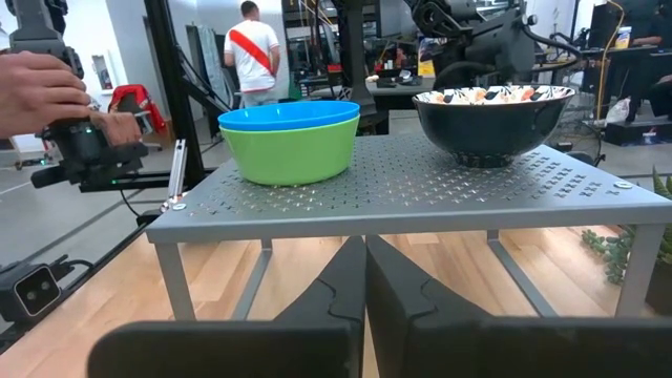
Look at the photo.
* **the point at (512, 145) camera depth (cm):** 23.8
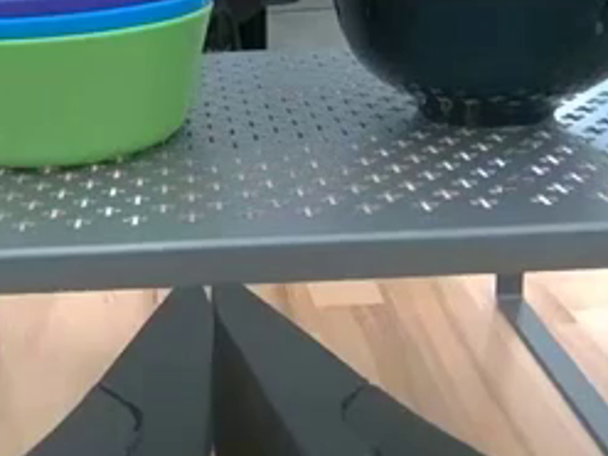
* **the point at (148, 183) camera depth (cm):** 24.3
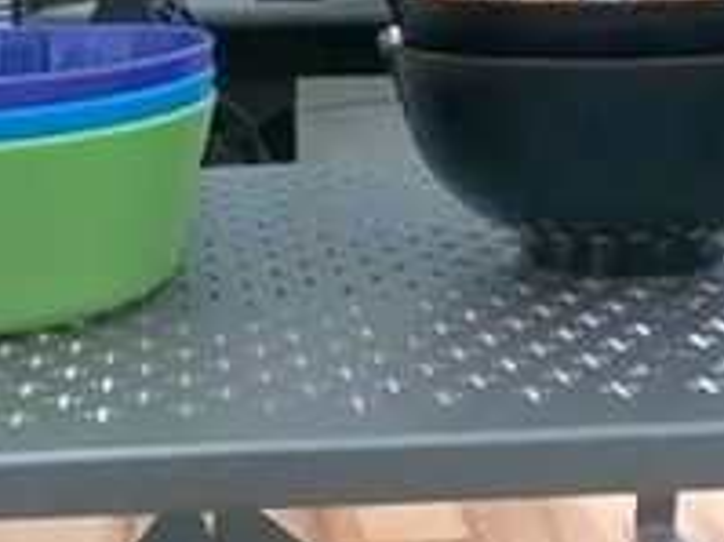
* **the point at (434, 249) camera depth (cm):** 32.2
